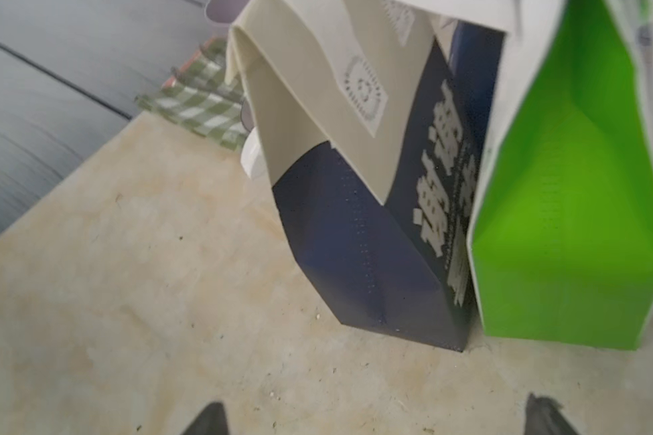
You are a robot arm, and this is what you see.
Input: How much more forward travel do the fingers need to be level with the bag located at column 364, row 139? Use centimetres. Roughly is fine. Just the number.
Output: 11
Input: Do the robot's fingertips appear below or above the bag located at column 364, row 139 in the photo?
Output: below
